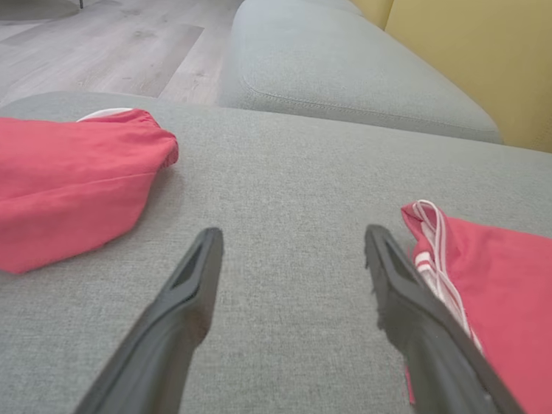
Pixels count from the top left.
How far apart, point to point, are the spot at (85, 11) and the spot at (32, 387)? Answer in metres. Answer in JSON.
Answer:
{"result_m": 2.497}
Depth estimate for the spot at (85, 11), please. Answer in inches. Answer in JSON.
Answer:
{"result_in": 82.6}
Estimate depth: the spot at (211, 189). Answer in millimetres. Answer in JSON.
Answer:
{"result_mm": 290}
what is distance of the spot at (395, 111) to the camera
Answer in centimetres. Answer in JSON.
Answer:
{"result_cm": 65.9}
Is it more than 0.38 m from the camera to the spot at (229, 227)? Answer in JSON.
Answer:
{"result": false}
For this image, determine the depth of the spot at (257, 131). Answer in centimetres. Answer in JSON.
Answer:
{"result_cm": 39.7}
